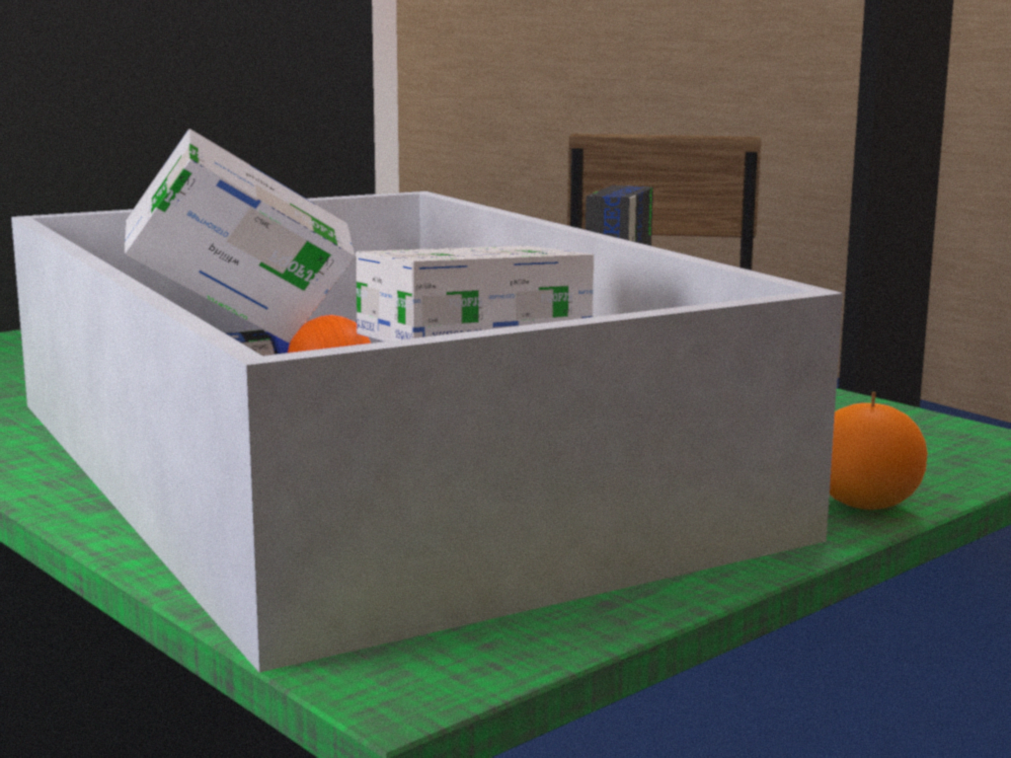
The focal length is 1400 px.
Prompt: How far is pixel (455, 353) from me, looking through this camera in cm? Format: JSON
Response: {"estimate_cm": 76.6}

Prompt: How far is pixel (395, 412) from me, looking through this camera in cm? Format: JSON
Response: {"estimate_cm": 75.6}

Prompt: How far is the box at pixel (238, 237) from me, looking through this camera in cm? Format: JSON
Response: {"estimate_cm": 117.5}

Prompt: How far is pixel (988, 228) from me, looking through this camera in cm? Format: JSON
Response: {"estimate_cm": 390.6}

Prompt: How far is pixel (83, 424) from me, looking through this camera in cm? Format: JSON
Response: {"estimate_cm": 106.0}

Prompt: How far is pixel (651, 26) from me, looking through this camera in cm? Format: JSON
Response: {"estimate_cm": 487.1}

